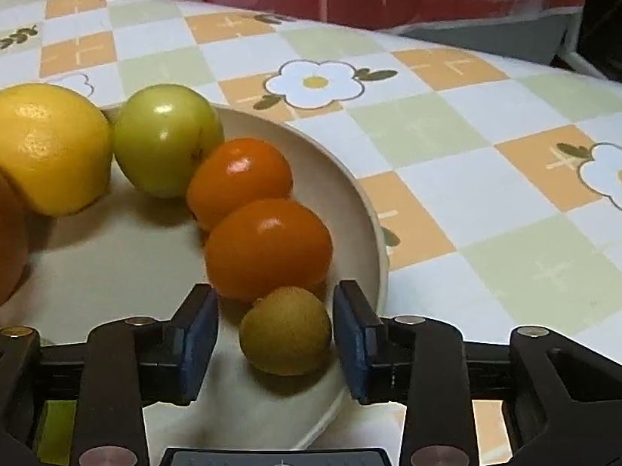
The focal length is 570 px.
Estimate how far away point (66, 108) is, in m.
0.215
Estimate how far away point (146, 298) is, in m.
0.202
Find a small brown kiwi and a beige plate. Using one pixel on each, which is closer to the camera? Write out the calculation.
Small brown kiwi: at (287, 331), depth ≈ 15.7 cm
Beige plate: at (362, 210), depth ≈ 19.7 cm
Comparison: 15.7 < 19.7
Answer: small brown kiwi
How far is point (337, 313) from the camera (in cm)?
13.0
